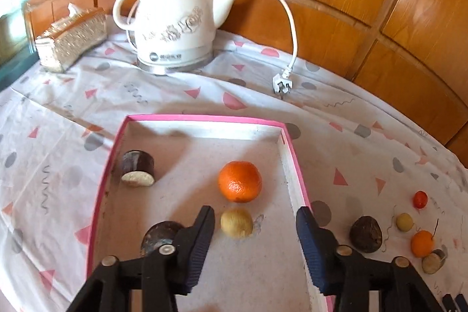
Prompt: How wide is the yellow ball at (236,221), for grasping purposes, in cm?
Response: 3cm.

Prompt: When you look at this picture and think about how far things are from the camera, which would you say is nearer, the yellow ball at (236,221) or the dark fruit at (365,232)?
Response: The yellow ball.

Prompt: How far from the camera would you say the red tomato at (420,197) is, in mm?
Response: 255mm.

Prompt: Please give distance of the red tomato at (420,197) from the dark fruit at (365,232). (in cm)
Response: 18cm.

